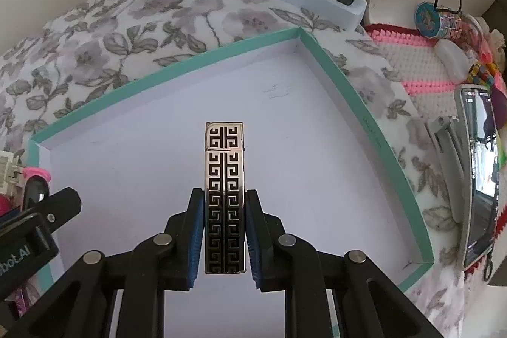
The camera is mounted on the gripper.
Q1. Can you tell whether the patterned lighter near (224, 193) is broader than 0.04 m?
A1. no

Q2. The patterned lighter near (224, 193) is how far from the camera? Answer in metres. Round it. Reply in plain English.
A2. That's 0.11 m.

